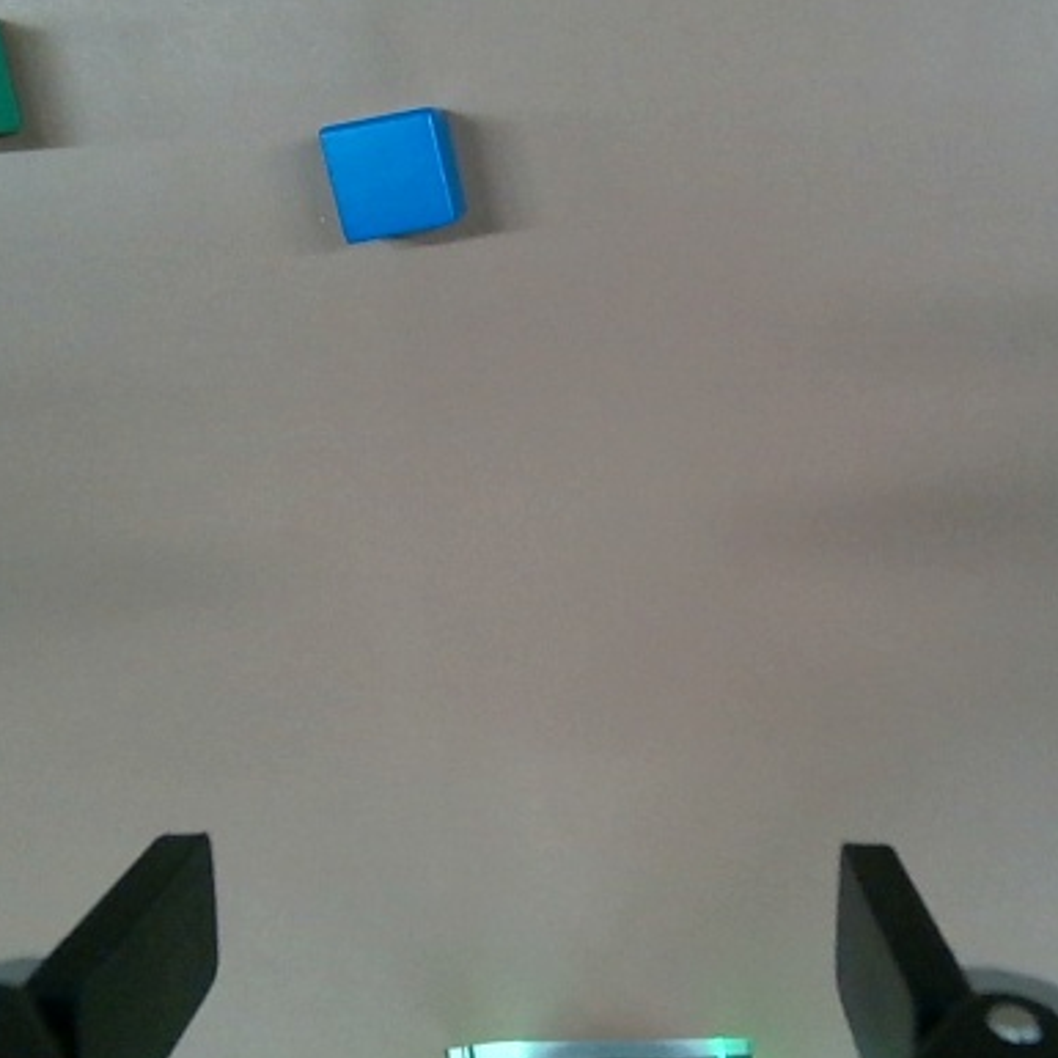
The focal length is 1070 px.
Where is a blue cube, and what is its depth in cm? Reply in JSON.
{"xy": [391, 166], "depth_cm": 45.3}
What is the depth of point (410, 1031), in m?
0.673
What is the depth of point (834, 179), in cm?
50.0
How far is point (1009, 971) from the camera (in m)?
0.656
